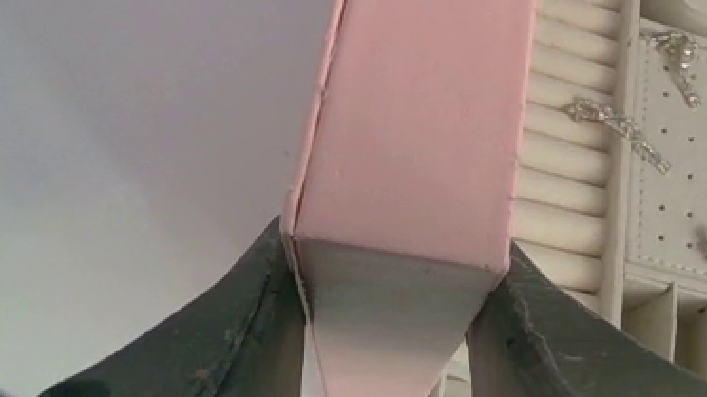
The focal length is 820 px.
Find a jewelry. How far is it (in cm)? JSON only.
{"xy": [586, 109], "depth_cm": 31.6}
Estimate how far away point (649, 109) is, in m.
0.32
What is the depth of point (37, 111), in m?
0.33
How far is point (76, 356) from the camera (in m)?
0.30
